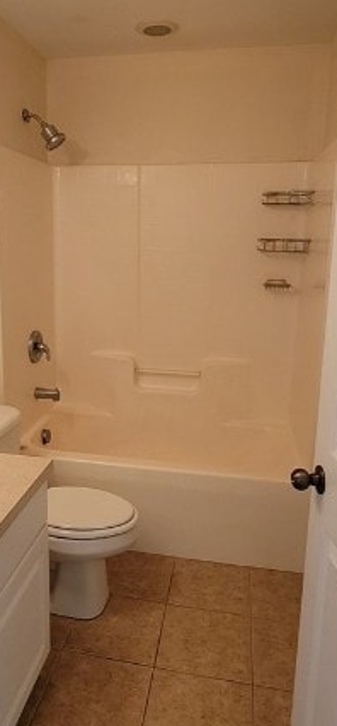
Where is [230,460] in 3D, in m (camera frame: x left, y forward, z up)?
(-0.33, 3.00, -0.52)

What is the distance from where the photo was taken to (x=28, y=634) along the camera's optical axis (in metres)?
1.48

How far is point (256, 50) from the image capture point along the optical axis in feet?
8.59

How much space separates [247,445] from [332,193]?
1.41 metres

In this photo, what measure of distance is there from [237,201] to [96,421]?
1.45 metres

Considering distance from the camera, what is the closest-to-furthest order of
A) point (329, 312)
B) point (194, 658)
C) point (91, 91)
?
point (329, 312) < point (194, 658) < point (91, 91)

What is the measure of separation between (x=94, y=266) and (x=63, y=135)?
70cm

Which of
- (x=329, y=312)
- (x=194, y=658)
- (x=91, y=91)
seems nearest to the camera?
(x=329, y=312)

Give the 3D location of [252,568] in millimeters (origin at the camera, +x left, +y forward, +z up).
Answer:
(-355, 2419, -879)

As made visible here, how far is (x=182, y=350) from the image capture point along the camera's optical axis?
120 inches

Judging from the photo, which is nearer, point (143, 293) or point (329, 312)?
point (329, 312)

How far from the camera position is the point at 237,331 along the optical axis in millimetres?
2980

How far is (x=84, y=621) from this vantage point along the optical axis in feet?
6.69

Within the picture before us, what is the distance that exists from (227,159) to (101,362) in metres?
1.29

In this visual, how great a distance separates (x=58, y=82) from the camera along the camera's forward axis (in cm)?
277

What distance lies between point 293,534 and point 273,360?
38.0 inches

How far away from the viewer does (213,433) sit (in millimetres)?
3076

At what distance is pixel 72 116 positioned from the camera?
9.22 feet

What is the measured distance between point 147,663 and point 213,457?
1327 mm

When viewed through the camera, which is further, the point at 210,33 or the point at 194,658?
the point at 210,33

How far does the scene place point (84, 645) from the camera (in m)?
1.92

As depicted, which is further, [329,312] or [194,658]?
[194,658]

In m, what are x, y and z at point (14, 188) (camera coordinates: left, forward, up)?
(0.69, 2.33, 0.78)
